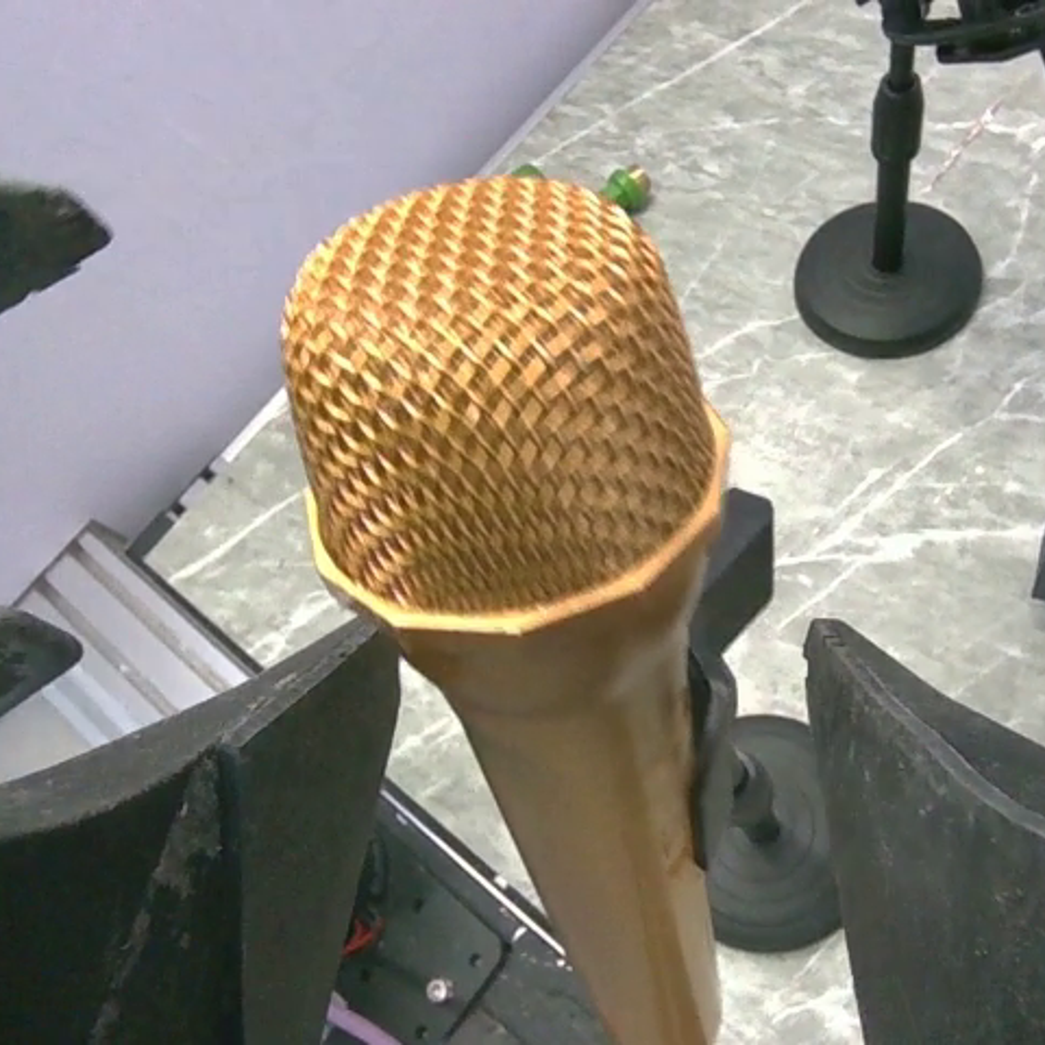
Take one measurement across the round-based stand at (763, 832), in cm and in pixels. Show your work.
Physical size: about 11.0 cm
Opposite edges: (746, 716), (781, 953)
Apparent size = sqrt((781 - 746)^2 + (953 - 716)^2) = 240 px
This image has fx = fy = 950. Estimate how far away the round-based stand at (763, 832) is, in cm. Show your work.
Depth = focal length * physical size / apparent size = 950 * 11.0 / 240 = 43.5 cm
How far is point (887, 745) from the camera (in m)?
0.10
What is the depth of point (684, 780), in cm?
15.5
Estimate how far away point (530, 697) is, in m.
0.11
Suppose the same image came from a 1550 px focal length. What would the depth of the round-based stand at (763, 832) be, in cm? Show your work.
Depth = focal length * physical size / apparent size = 1550 * 11.0 / 240 = 71.0 cm
